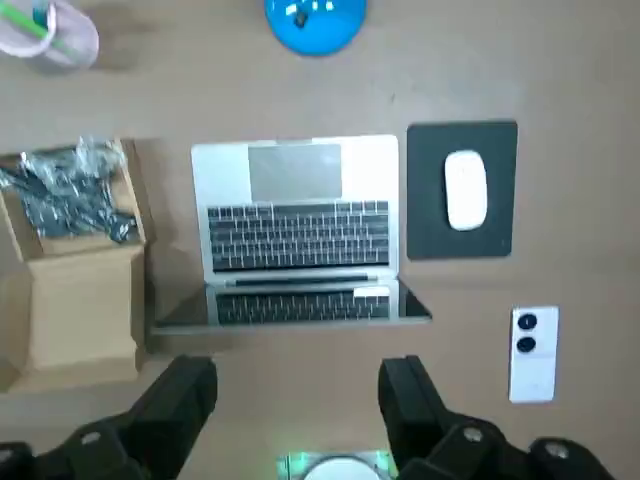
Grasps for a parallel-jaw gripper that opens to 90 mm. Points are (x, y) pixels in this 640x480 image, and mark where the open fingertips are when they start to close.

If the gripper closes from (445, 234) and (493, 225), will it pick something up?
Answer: No

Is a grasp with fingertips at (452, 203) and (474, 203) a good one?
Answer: No

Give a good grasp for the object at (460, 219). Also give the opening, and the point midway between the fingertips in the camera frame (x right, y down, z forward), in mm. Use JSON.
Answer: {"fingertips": [[437, 193], [487, 187]], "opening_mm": 76, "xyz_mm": [210, -81, 581]}

